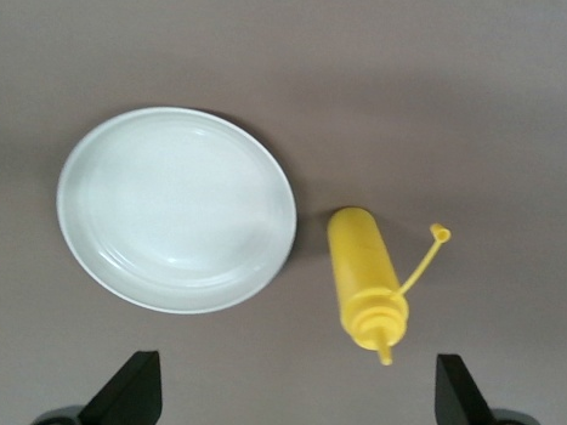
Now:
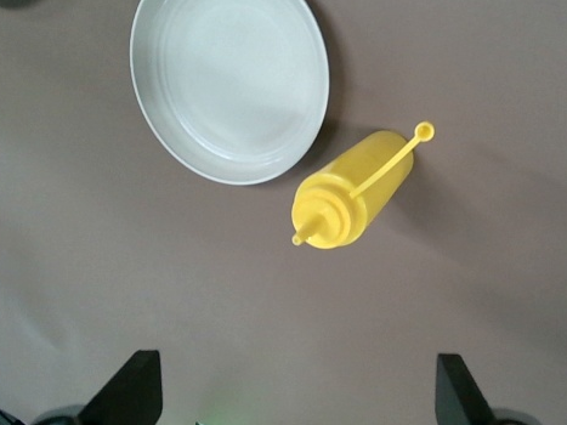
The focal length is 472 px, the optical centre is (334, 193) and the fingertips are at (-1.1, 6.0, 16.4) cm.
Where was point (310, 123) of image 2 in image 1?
[277, 227]
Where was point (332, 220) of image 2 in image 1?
[391, 326]
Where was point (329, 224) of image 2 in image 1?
[391, 329]
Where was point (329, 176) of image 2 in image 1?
[367, 292]
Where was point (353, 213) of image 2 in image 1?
[400, 310]
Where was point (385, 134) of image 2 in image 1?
[347, 212]
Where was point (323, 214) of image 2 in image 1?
[383, 325]
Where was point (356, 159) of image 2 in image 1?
[364, 259]
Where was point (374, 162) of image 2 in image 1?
[377, 253]
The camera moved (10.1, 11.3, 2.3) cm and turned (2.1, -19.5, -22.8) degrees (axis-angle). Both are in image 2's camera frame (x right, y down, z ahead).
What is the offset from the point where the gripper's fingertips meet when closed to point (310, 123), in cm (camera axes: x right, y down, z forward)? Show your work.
Match in image 1: (277, 227)
Lens distortion: small
Without the rotation = (277, 227) rotated by (-2.1, 19.5, 22.8) degrees = (423, 252)
Shift in y = 252 - 123 = 129 px
Pixels from centre = 252 - 193 = 59 px
Depth = (focal length * move down - pixels from centre * move ahead) / shift = (472 * 11.3 - 59 * 2.3) / 129 = (5333.6 - 135.7) / 129 = 5197.9 / 129 = 40.3 cm
Right of the camera = (x - centre x) * depth / focal length = (310 - 334) * 40.3 / 472 = -2.0 cm
Down from the camera = (y - centre y) * depth / focal length = (123 - 193) * 40.3 / 472 = -6.0 cm
Offset = (right, down, depth) - fingertips = (-2.0, -6.0, 40.3) - (-1.1, 6.0, 16.4) = (-0.9, -12.0, 23.9) cm
Between the fingers? no
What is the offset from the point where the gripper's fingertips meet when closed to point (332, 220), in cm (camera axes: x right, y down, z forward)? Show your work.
Match in image 1: (391, 326)
Lens distortion: small
Without the rotation = (391, 326) rotated by (-2.1, 19.5, 22.8) degrees = (496, 403)
Shift in y = 403 - 220 = 183 px
Pixels from centre = 403 - 193 = 210 px
Depth = (focal length * move down - pixels from centre * move ahead) / shift = (472 * 11.3 - 210 * 2.3) / 183 = (5333.6 - 483) / 183 = 4850.6 / 183 = 26.5 cm
Right of the camera = (x - centre x) * depth / focal length = (332 - 334) * 26.5 / 472 = -0.1 cm
Down from the camera = (y - centre y) * depth / focal length = (220 - 193) * 26.5 / 472 = 1.5 cm
Offset = (right, down, depth) - fingertips = (-0.1, 1.5, 26.5) - (-1.1, 6.0, 16.4) = (1.0, -4.5, 10.1) cm
Between the fingers? no
